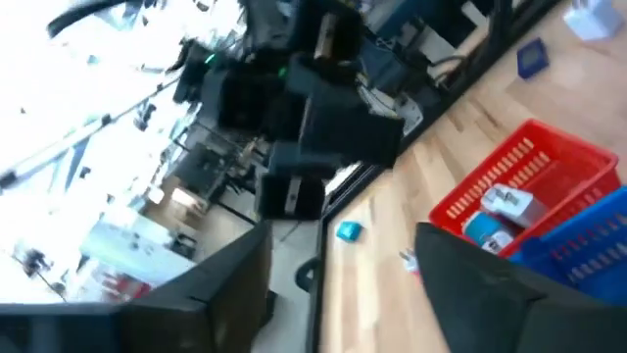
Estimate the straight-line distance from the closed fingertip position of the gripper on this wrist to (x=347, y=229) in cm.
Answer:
53.2

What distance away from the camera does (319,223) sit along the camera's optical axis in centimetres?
77.6

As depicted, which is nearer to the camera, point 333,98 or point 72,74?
point 333,98

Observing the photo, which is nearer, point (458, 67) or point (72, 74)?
point (458, 67)

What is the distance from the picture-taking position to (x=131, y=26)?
3349mm

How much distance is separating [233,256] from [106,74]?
13.266ft

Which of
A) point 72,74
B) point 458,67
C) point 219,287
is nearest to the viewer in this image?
point 219,287

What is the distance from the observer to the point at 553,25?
475mm

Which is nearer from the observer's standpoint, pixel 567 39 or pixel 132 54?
pixel 567 39

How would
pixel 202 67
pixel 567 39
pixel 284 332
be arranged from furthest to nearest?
pixel 284 332 → pixel 567 39 → pixel 202 67

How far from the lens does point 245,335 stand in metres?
0.08

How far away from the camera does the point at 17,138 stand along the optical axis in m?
2.89

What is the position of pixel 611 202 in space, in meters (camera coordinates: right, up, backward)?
(0.211, -0.017, -0.225)

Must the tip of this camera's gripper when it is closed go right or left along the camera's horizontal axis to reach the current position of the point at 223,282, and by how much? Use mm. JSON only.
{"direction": "left", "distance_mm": 29}

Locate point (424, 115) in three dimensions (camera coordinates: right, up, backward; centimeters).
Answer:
(21.3, 12.6, -62.2)

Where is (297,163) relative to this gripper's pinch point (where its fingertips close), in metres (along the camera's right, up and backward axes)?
(-0.025, 0.032, -0.148)

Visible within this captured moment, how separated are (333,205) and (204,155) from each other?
3.42 meters

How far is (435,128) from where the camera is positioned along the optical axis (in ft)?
1.97

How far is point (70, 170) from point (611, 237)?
15.136 ft

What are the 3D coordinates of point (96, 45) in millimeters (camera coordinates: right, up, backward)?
(-2217, 1349, -3164)

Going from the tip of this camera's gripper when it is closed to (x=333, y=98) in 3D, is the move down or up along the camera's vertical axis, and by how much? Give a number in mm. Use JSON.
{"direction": "up", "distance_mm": 71}

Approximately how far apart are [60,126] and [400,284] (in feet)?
12.57

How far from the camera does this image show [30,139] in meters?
2.96

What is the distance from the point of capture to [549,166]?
34.3 centimetres

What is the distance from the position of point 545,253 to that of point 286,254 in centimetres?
314.9

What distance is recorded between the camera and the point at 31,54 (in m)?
2.80

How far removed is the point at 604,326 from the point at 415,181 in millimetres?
528
